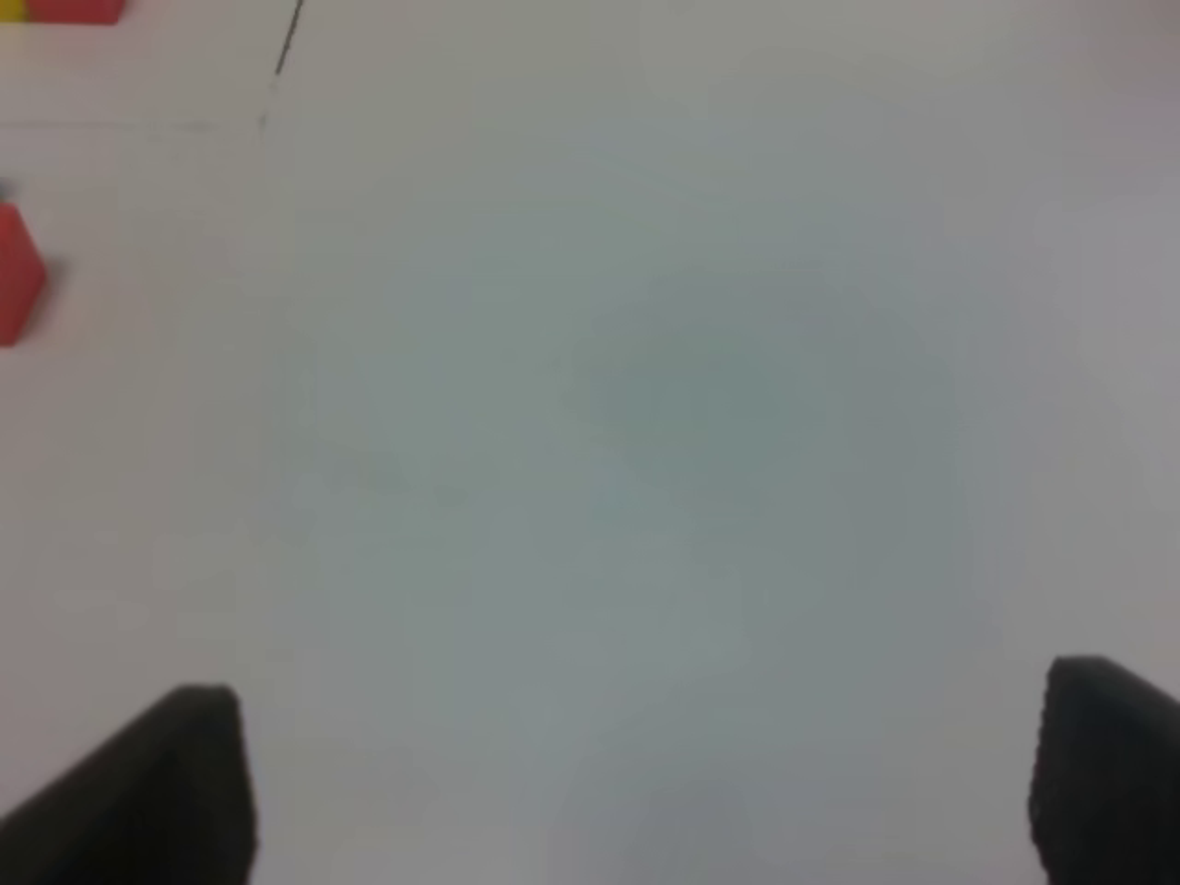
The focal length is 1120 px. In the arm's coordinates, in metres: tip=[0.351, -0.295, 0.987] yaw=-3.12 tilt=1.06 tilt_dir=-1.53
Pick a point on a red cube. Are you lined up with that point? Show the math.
Red cube: at (15, 275)
Spot straight below the gripper: below the image
Offset right in the image ≈ -0.220 m
Offset up in the image ≈ 0.274 m
Image right, in the arm's axes = (cos(yaw), sin(yaw)) = (cos(-3.12), sin(-3.12)) = (-1.000, -0.022)
Image up, in the arm's axes = (-sin(yaw), cos(yaw)) = (0.022, -1.000)
Move = offset right × image right + offset up × image up = -0.220 × (-1.000, -0.022) + 0.274 × (0.022, -1.000) = (0.226, -0.269) m
Target = tip + move = (0.351, -0.295) + (0.226, -0.269) = (0.577, -0.564) m
Distance to move = √(0.226² + (-0.269)²) = 0.351 m
Lined up (within 0.02 m)? 0.351 ≥ 0.02, so no
